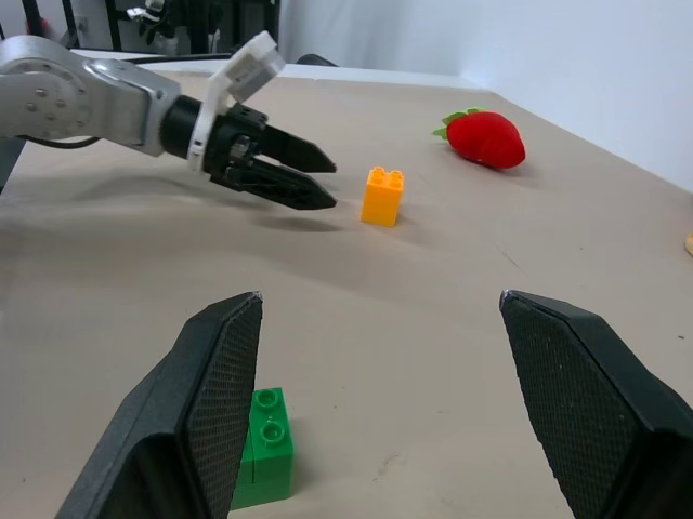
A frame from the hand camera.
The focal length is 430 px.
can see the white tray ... No
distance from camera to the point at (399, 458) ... 19.6 centimeters
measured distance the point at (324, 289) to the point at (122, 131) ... 19.3 centimeters
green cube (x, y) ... (262, 448)
